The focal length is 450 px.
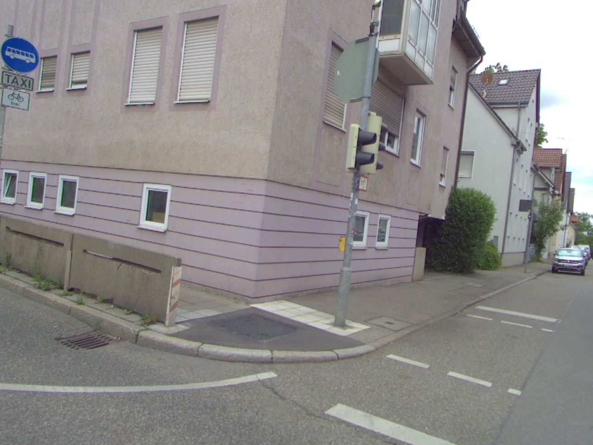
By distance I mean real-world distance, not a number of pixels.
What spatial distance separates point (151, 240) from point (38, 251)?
181cm

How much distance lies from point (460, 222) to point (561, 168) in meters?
36.0

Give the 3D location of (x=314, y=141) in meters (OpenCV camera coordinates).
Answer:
(0.32, -1.33, 7.77)

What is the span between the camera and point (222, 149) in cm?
738

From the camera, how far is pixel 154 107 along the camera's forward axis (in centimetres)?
833

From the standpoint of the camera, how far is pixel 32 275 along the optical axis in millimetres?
6984

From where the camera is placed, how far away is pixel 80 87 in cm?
984

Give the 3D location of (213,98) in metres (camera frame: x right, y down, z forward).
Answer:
(-1.36, -1.97, 7.56)

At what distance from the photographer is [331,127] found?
26.8 feet

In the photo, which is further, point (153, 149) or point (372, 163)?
point (153, 149)

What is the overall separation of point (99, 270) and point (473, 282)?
1291 centimetres

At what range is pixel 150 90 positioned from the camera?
8481 mm

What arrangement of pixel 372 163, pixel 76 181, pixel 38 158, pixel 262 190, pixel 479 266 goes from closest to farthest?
pixel 372 163
pixel 262 190
pixel 76 181
pixel 38 158
pixel 479 266

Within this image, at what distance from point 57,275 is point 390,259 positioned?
734cm

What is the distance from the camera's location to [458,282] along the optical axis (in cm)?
1476

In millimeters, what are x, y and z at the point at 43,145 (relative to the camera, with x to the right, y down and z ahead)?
(-5647, -1663, 10394)

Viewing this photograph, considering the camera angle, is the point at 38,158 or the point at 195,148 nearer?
the point at 195,148

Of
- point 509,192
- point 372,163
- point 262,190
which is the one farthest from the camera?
point 509,192

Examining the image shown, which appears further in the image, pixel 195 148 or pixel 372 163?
pixel 195 148

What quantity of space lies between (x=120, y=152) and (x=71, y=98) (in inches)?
84.5

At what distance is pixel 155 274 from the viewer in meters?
5.53

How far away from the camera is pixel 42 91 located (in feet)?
34.4

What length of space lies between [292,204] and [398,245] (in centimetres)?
496
